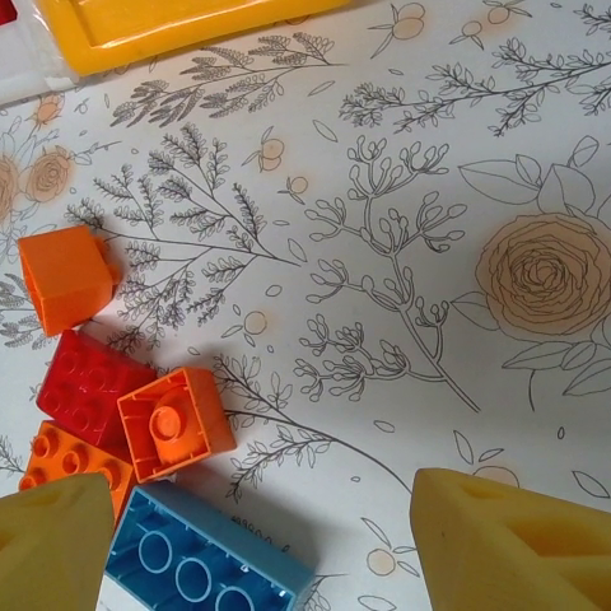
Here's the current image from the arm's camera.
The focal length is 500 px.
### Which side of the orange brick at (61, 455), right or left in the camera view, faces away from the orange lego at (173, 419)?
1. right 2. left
2

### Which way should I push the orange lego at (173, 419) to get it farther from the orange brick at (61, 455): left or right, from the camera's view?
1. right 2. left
1

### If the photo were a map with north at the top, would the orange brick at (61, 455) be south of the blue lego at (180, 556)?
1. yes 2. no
2

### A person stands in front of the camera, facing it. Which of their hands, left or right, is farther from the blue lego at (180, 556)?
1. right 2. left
2

